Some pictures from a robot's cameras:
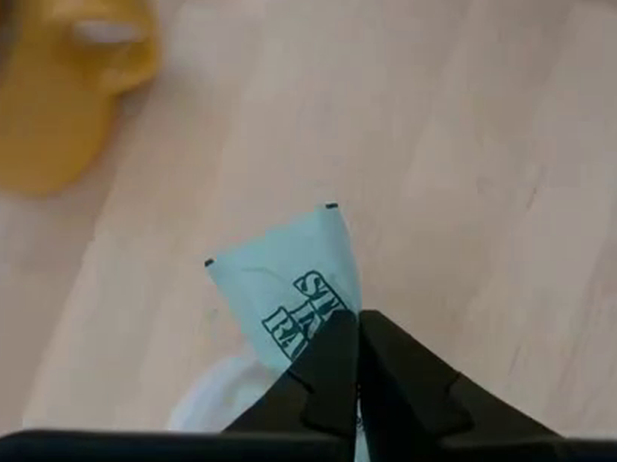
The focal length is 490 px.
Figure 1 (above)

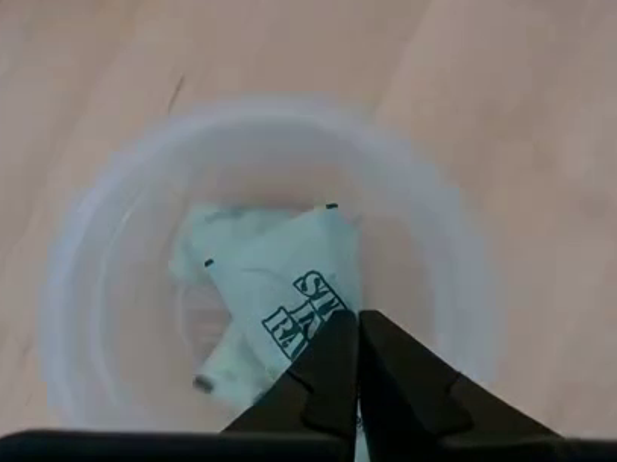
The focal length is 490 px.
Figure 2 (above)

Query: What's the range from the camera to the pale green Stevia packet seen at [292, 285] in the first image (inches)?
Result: Maybe 4.5 inches.
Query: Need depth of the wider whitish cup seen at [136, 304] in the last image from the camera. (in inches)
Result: 6.6 inches or so.
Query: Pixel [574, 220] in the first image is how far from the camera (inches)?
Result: 9.3 inches or so.
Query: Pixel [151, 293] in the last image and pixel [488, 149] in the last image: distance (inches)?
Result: I'd say 5.2 inches.
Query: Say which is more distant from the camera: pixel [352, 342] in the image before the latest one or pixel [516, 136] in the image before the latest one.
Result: Pixel [516, 136] in the image before the latest one is deeper.
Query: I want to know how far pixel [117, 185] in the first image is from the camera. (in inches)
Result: Its depth is about 9.8 inches.
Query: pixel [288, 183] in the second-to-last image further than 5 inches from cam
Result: yes
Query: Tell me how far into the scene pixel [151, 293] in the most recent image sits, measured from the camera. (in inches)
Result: Its depth is about 6.6 inches.
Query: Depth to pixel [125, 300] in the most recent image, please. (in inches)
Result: 6.5 inches, roughly.
